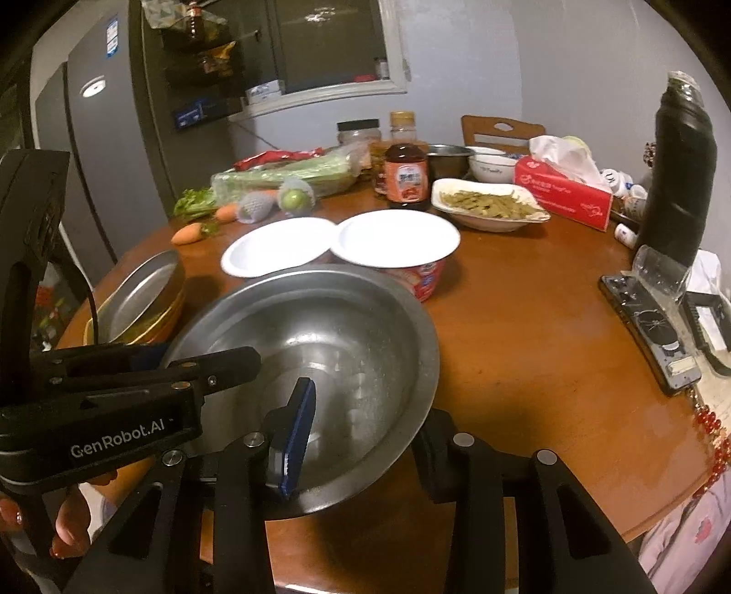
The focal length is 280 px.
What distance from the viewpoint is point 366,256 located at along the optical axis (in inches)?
10.36

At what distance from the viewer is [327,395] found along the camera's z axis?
5.97 inches

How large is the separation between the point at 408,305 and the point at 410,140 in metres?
0.311

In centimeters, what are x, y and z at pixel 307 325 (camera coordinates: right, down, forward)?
(-3.3, 0.8, 17.5)

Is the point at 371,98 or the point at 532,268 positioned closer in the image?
the point at 532,268

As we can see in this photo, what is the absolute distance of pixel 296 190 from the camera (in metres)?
0.401

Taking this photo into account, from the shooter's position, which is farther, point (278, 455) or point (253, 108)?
point (253, 108)

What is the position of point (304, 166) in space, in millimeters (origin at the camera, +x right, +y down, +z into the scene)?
(-102, -263, 450)

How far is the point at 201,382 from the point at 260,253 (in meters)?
0.185

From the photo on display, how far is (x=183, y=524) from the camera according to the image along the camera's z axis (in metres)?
0.045

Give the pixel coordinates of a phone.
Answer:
(648,329)

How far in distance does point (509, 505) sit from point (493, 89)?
1.601m

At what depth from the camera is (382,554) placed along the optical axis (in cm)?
10.1

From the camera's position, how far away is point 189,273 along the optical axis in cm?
34.0

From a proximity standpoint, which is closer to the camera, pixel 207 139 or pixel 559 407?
pixel 559 407

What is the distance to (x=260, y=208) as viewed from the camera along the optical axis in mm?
428

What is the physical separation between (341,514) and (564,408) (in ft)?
0.500

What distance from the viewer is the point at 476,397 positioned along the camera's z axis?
16.5 centimetres
